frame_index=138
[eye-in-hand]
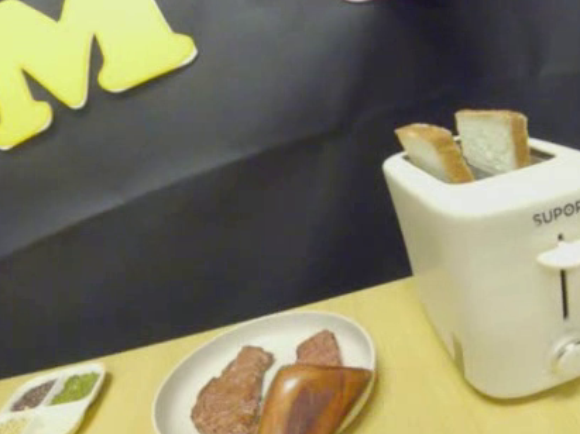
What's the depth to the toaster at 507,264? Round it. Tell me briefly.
I'd estimate 23 centimeters.
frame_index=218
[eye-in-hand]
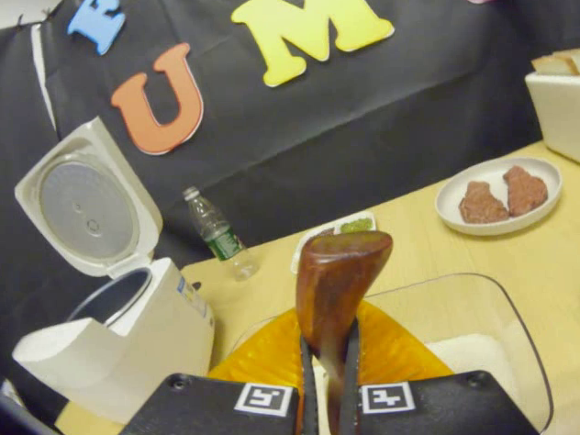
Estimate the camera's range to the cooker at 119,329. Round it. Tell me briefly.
25 centimeters.
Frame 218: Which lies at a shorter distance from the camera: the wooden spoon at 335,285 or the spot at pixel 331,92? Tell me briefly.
That would be the wooden spoon at 335,285.
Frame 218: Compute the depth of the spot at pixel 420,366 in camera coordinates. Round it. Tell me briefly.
Maybe 8 centimeters.
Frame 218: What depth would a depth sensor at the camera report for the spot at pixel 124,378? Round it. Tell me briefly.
It's roughly 20 centimeters from the lens.
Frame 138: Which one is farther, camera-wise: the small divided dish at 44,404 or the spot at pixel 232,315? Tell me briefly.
Looks like the spot at pixel 232,315.
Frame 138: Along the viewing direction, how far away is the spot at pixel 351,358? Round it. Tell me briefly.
Depth: 37 centimeters.
